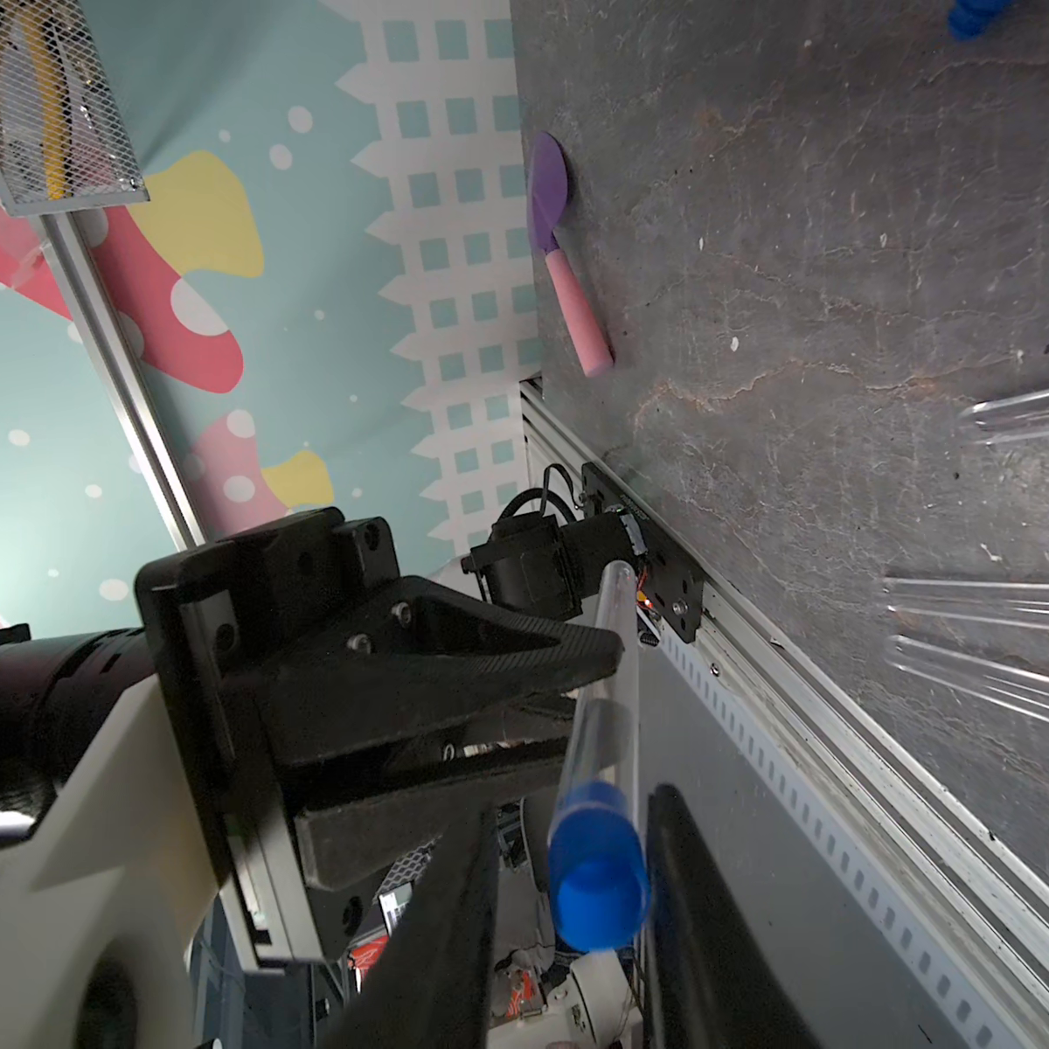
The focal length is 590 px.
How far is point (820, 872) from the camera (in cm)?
38.7
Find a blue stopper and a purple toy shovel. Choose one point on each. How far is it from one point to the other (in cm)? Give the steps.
Blue stopper: pixel (598, 871), depth ≈ 8.5 cm
Purple toy shovel: pixel (545, 202), depth ≈ 49.7 cm
Offset across the image ≈ 29.1 cm
Depth offset = 49.7 - 8.5 = 41.2 cm
Straight-line distance = √(offset across the image² + depth offset²) = √(29.1² + 41.2²) = 50.4 cm
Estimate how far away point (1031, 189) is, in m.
0.19
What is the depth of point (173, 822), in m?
0.13
